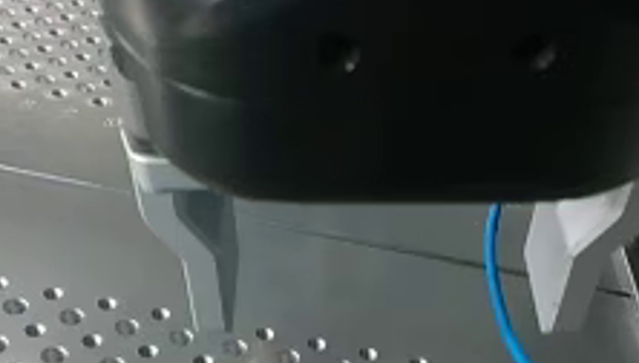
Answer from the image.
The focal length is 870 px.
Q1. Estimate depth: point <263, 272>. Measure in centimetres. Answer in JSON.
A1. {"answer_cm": 35.4}

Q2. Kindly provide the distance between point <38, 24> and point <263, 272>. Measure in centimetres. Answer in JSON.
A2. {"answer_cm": 22.5}

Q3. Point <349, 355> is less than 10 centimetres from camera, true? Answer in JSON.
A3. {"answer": false}

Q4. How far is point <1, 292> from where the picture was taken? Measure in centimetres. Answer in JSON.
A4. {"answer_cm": 31.8}

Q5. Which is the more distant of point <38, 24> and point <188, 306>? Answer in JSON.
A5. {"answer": "point <38, 24>"}

